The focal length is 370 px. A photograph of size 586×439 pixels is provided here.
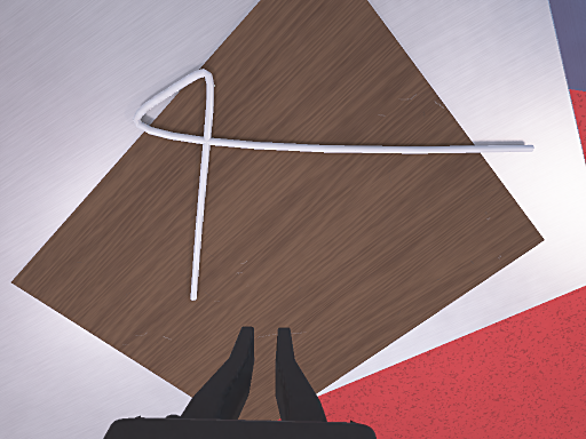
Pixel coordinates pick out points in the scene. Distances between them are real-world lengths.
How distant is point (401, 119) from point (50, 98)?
0.277 metres

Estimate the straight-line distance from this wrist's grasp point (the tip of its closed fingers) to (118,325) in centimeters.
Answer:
29.3

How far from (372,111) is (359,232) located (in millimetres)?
109

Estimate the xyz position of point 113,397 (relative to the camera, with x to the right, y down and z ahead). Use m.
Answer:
(-0.208, 0.207, 0.430)

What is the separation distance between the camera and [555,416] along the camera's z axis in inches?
61.63

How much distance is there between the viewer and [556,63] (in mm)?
288

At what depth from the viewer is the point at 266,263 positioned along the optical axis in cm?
35.5

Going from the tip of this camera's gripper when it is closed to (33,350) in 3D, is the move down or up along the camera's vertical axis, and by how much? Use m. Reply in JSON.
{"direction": "down", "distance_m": 0.089}

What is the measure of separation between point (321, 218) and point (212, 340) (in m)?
0.180

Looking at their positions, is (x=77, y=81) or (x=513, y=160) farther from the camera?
(x=513, y=160)

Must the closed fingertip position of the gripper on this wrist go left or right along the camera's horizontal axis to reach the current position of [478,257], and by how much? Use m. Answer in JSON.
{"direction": "right", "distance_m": 0.191}

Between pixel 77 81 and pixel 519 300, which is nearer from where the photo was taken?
pixel 77 81

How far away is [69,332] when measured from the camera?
0.388 m

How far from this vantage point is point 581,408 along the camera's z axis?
154.8cm

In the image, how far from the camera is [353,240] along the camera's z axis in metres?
0.347

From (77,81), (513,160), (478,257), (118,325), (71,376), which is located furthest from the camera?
(71,376)

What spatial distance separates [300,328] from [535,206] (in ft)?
0.834

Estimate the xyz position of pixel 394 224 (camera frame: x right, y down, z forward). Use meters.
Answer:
(0.093, 0.005, 0.341)

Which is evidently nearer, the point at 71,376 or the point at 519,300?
the point at 519,300

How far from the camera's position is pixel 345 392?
4.825 ft

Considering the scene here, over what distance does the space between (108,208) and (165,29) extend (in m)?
0.157

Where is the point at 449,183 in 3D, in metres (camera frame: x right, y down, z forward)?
(0.137, -0.032, 0.325)

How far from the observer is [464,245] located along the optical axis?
0.352 meters

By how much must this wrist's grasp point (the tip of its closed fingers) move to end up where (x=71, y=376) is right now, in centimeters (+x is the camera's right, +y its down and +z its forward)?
(-23.7, 12.5, 26.5)

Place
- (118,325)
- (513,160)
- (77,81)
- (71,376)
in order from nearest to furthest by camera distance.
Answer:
(77,81) → (513,160) → (118,325) → (71,376)

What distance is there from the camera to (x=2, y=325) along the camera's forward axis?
382mm

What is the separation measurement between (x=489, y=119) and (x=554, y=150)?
0.223 ft
